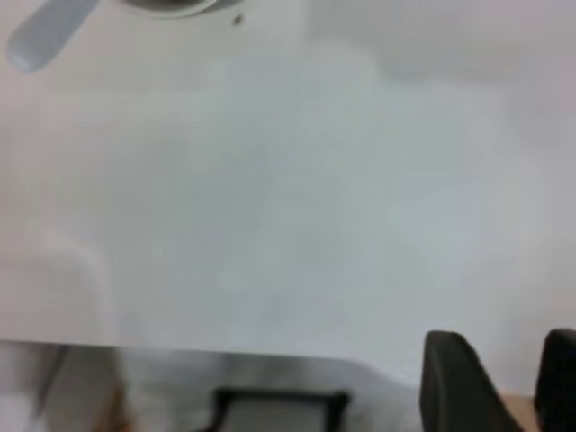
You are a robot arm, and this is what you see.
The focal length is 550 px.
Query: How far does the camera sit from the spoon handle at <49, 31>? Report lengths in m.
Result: 0.192 m.
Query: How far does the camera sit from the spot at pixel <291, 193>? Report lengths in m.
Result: 0.357 m.
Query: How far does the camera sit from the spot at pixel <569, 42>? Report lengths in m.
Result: 0.288 m.
